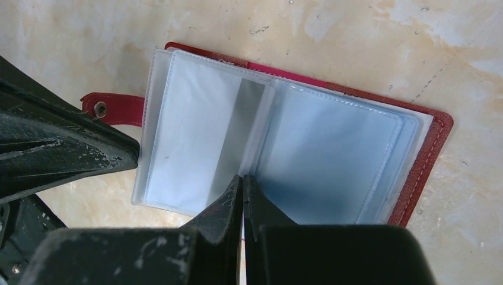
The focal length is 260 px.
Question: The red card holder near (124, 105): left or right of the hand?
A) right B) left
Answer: B)

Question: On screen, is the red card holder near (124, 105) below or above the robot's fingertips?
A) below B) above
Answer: B)

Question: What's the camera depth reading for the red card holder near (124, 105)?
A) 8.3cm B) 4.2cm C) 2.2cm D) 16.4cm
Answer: D)

